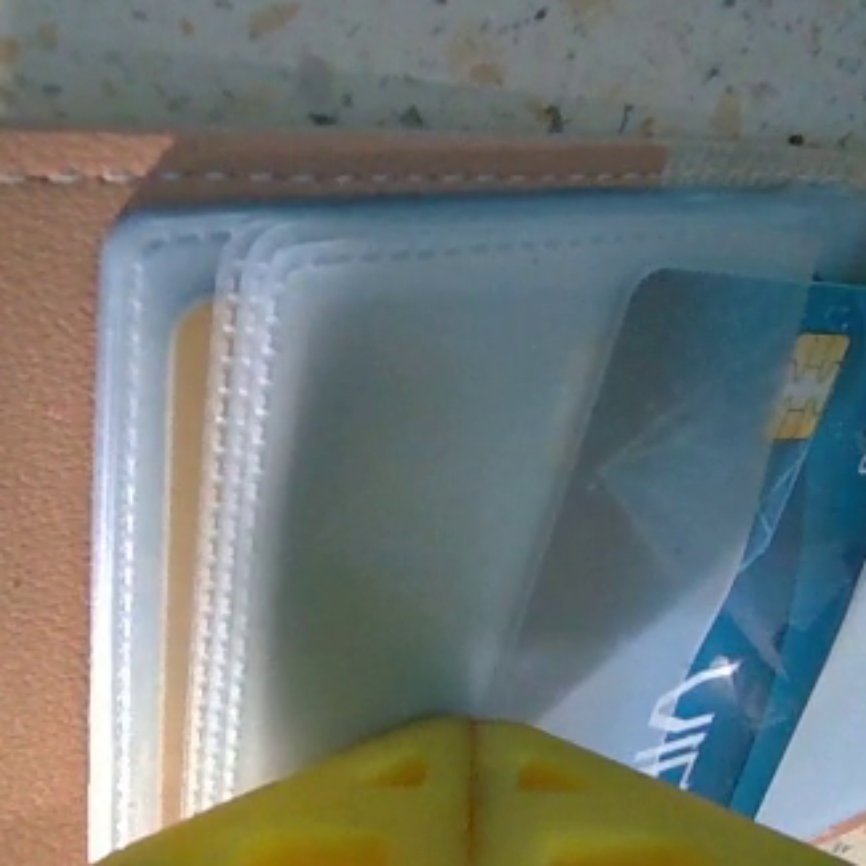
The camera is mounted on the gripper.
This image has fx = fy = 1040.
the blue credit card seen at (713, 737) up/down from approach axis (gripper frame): down by 0.02 meters
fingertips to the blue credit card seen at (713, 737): 0.04 meters
